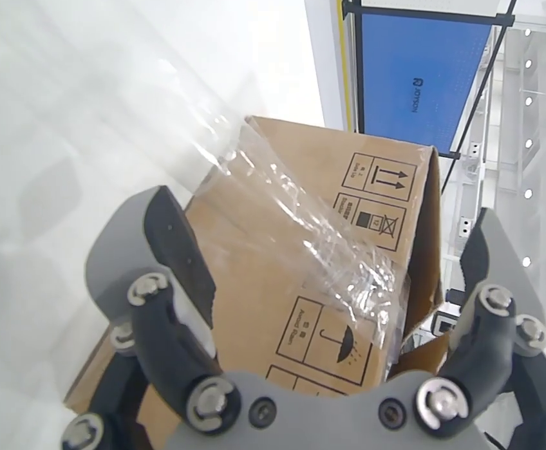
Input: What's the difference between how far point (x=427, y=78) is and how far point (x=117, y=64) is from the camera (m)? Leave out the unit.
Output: 2.07
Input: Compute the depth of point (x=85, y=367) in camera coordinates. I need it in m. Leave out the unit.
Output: 0.20
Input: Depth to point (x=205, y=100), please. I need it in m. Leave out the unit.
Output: 0.23
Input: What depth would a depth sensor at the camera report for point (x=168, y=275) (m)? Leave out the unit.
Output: 0.09
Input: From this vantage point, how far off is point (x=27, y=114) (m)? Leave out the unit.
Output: 0.14
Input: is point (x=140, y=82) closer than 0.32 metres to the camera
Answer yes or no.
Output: Yes.
